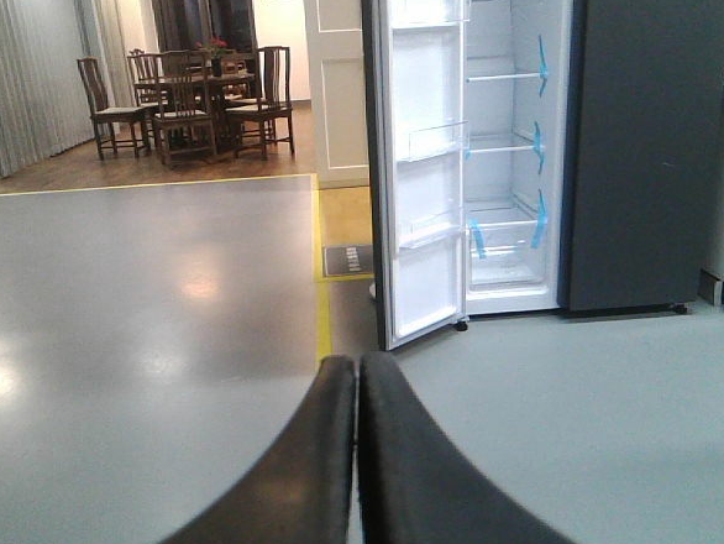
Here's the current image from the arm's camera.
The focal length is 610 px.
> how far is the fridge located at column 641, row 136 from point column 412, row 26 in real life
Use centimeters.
87.9cm
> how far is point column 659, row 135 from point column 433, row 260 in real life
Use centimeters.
85.0cm
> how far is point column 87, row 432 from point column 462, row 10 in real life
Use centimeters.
162.9cm
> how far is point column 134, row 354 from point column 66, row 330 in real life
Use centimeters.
42.4cm
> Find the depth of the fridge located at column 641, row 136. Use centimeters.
202.3cm
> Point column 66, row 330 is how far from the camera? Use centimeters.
242.6cm
